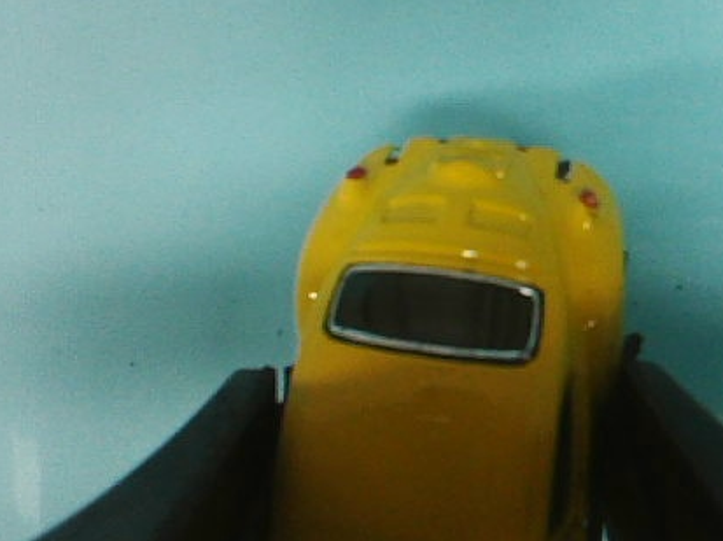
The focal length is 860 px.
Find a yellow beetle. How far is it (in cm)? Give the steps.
Pixel: (463, 270)
Edge pixels: (289, 401), (590, 431)
Span in pixels = √((590 - 289)² + (431 - 401)²) = 302 px
Physical span ≈ 3.9 cm
Depth = focal length × physical span / span in pixels = 860 × 3.9 / 302 = 11.1 cm
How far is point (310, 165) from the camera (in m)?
0.17
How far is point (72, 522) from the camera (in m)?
0.08
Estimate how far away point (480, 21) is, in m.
0.17
